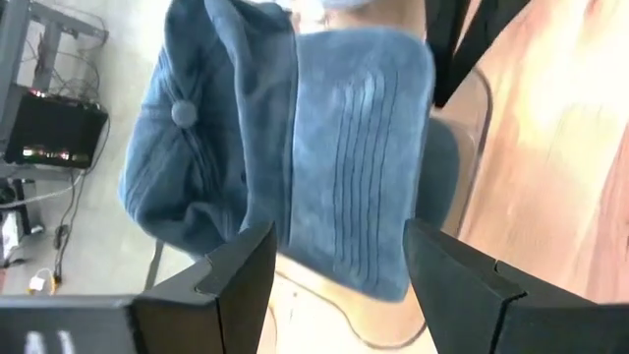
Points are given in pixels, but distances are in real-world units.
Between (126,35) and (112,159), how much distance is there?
3.043 ft

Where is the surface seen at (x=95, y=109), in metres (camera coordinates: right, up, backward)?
(-1.643, 0.524, -2.346)

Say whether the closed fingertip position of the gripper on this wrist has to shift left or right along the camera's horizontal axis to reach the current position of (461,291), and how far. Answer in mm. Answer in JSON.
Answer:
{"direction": "right", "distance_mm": 23}

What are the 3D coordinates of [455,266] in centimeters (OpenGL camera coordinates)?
(3.3, -2.1, -7.5)

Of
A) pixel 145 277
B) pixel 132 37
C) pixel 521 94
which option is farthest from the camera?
pixel 132 37

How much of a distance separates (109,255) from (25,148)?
0.889 metres

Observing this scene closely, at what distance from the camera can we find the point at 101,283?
2.217 metres

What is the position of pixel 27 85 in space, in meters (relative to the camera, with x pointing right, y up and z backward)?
(-2.045, 0.670, -2.225)

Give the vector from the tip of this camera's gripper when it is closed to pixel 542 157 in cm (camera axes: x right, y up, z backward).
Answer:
(15.8, 3.6, -12.6)

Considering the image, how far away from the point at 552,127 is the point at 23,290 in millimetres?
3870

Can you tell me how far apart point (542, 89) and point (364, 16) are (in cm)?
17.9

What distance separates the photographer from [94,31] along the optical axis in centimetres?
246.6

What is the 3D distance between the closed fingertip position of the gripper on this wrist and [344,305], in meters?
0.223

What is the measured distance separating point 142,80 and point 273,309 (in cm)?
229.8

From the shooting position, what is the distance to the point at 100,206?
2309 millimetres

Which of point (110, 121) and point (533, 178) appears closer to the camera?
point (533, 178)

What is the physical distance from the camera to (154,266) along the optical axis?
191.7cm

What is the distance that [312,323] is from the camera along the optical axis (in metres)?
0.324

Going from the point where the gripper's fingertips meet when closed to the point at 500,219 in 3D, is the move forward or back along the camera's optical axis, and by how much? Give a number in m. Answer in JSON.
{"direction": "forward", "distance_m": 0.136}

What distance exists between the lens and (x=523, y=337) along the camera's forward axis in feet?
0.181

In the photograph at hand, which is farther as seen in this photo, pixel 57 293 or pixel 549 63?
pixel 57 293

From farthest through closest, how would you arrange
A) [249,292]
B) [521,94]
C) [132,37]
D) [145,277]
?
[132,37] → [145,277] → [521,94] → [249,292]

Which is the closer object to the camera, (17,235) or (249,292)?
(249,292)

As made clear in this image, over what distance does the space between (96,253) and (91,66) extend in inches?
57.88

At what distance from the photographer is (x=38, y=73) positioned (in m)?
2.308

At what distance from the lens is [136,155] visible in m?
0.193

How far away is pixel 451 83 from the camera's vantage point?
14.7 cm
